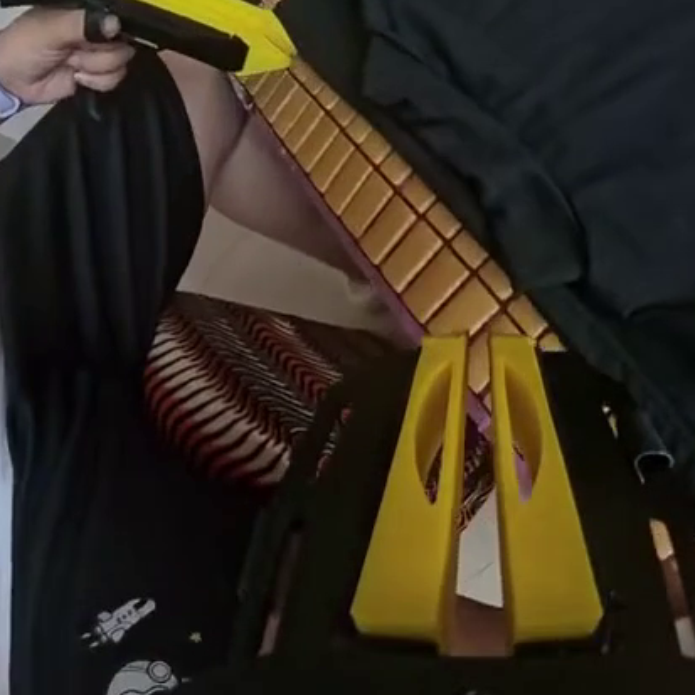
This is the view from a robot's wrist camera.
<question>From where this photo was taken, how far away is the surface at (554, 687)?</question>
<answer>I'd estimate 42 mm.</answer>
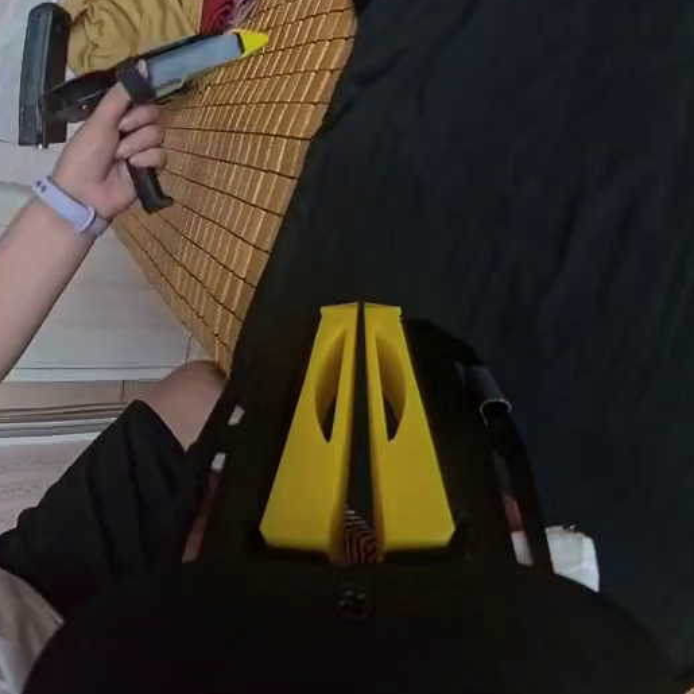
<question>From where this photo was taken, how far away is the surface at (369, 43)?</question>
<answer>I'd estimate 276 mm.</answer>
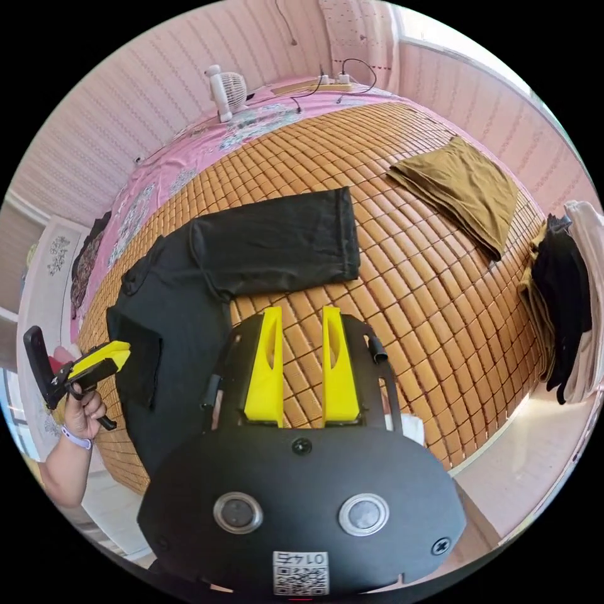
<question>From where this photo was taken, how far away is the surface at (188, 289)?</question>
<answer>I'd estimate 297 mm.</answer>
